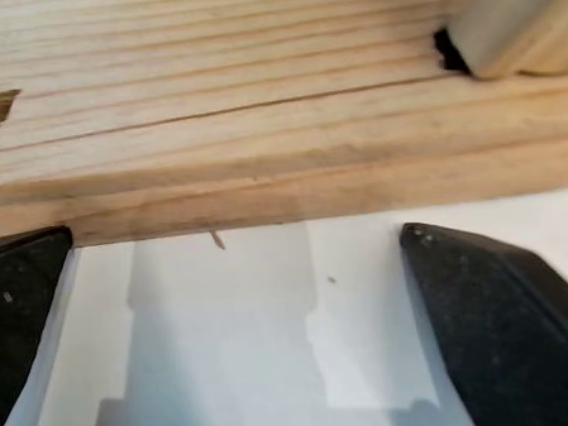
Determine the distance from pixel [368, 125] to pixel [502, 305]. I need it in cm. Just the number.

4.8

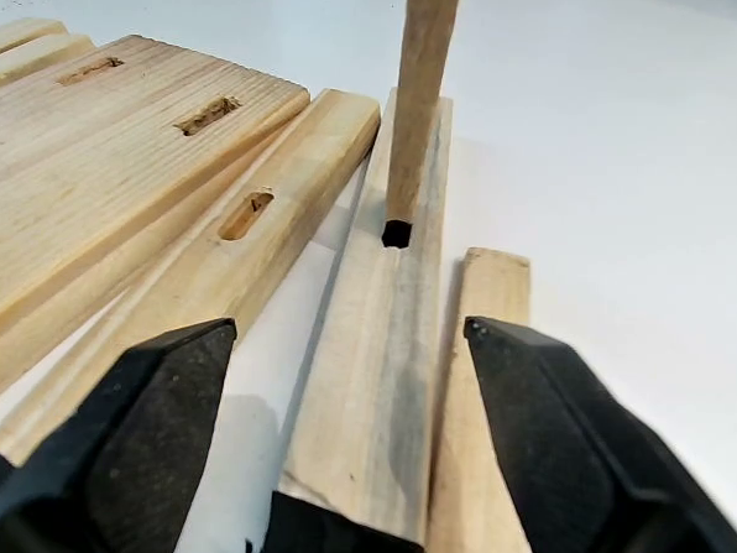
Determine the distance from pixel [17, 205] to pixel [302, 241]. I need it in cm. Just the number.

9.9

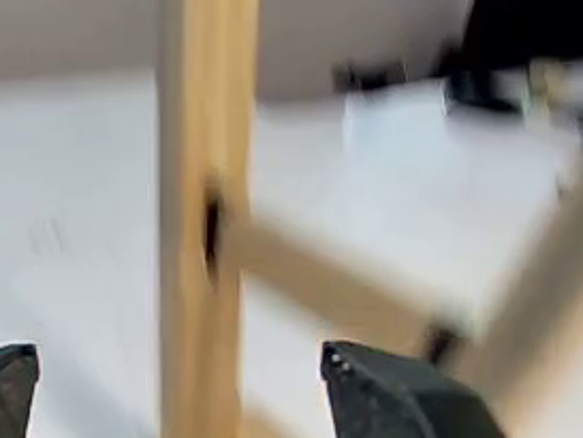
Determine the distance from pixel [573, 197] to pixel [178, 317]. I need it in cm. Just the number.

15.3

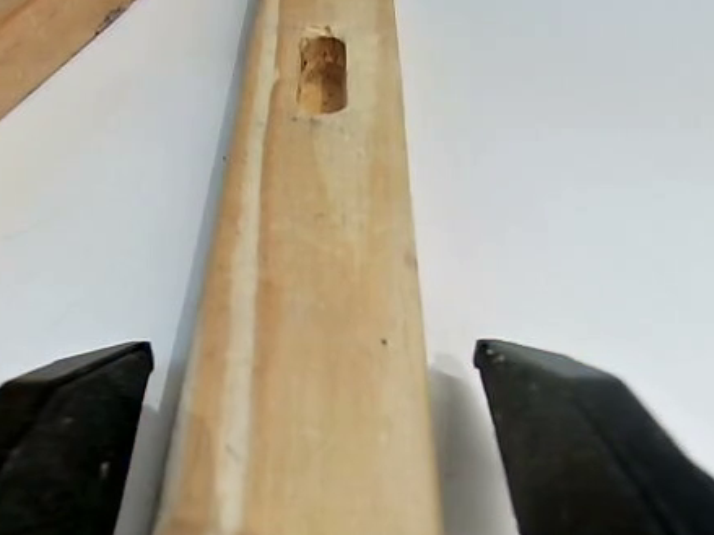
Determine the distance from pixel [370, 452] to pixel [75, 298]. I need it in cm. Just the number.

8.2

